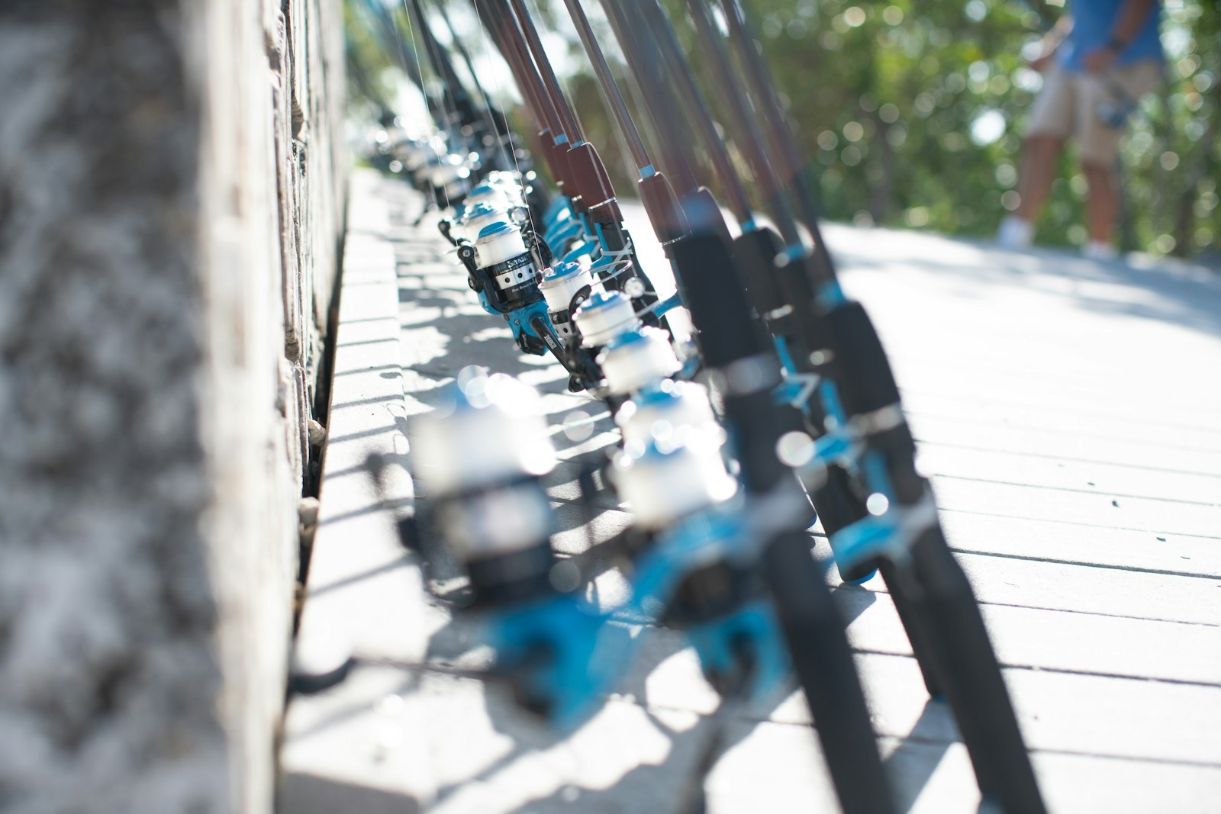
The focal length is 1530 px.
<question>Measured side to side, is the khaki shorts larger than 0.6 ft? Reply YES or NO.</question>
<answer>YES</answer>
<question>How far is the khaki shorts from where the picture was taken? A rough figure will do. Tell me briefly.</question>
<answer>Close to 16 ft.</answer>
